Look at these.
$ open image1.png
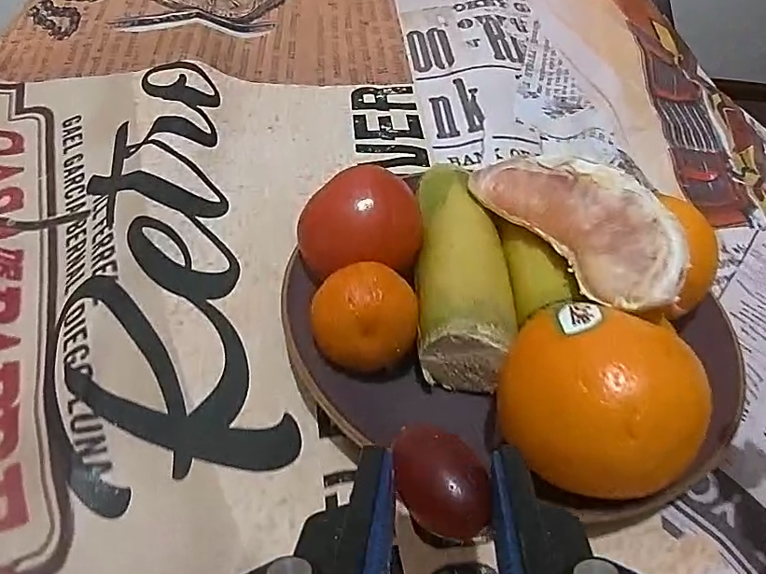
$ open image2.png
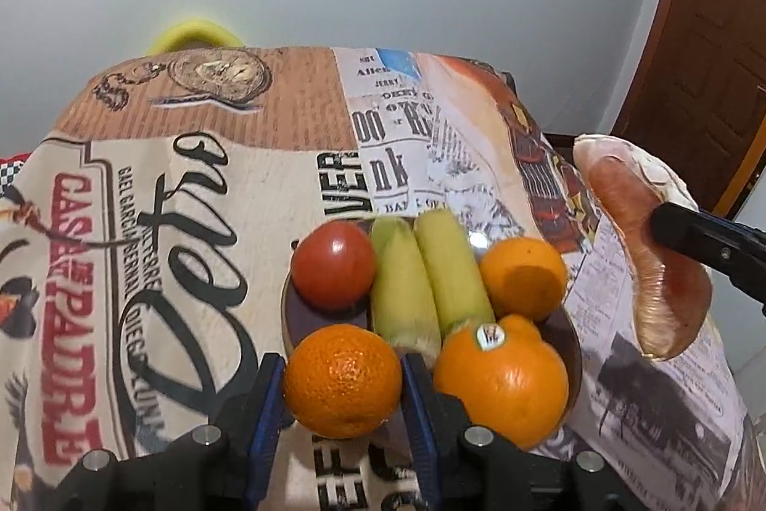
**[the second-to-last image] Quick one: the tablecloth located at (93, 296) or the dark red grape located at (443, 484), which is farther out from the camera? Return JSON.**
{"answer": "tablecloth"}

